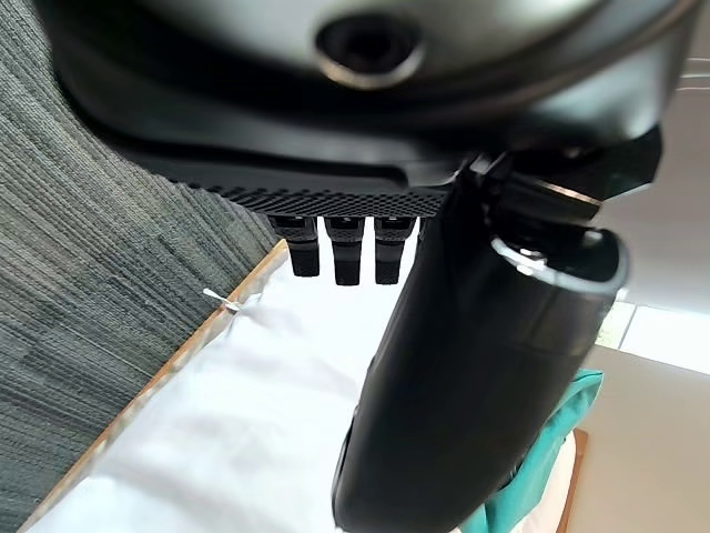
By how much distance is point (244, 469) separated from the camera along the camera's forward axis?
0.278 meters

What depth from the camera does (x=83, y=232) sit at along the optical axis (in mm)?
620

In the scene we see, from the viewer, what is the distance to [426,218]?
0.091 meters

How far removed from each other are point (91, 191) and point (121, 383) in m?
0.412

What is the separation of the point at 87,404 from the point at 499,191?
3.039 ft

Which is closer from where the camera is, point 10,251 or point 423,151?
point 423,151

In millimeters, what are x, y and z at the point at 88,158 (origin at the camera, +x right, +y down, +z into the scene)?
(-505, -217, 595)

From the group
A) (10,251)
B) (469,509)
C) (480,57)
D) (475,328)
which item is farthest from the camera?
(10,251)

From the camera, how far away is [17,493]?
2.059 feet

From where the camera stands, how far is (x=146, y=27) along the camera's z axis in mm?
41

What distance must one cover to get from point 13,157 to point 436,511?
30.25 inches

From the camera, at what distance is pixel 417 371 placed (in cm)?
7.3

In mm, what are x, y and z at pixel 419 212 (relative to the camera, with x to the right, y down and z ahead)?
(13, -18, 90)

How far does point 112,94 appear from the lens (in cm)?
4.8

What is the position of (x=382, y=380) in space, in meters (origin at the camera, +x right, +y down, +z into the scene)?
(0.003, 0.025, 0.082)

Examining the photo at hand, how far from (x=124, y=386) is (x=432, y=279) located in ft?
2.993

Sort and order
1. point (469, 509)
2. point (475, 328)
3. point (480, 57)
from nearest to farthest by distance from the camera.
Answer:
point (480, 57)
point (475, 328)
point (469, 509)

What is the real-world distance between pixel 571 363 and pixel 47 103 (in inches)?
31.19

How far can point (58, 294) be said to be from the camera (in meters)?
0.614

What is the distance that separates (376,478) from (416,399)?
0.088ft

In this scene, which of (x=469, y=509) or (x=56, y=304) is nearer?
(x=469, y=509)

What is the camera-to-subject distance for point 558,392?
2.72 inches

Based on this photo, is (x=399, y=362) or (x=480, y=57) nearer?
(x=480, y=57)
